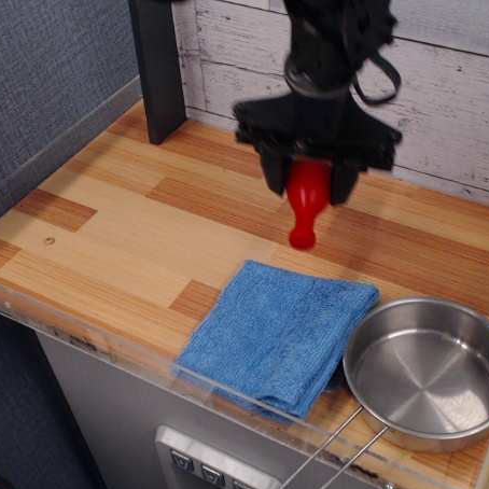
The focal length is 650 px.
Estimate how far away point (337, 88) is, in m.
0.344
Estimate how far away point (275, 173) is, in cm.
42.4
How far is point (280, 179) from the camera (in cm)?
43.2
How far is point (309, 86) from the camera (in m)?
0.345
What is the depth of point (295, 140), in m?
0.407
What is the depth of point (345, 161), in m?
0.399
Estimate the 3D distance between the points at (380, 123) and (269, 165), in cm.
7.4
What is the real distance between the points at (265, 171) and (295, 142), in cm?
3.0
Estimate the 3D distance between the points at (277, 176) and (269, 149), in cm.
2.7
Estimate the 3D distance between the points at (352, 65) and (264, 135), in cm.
8.9
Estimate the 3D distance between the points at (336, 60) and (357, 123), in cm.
6.4
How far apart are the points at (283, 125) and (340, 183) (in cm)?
5.5
